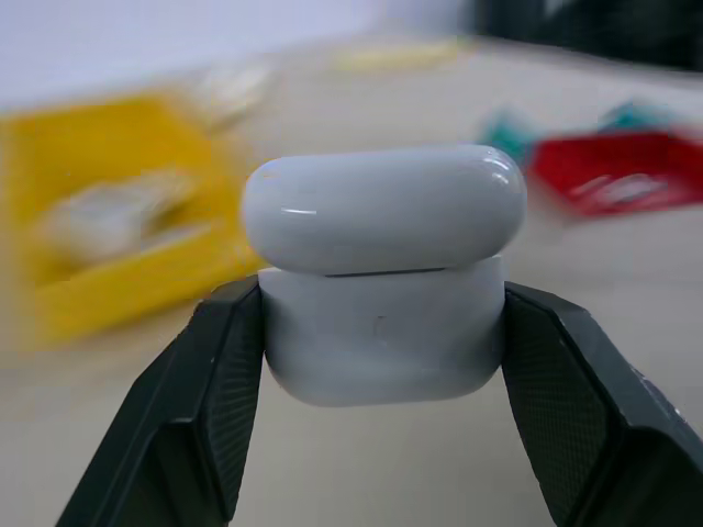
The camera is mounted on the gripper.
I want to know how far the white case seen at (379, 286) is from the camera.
85 mm
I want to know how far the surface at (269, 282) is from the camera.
89 mm
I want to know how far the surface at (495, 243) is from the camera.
80 mm
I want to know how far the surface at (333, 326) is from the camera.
86 mm
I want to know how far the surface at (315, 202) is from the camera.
78 mm
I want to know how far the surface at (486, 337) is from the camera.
86 mm
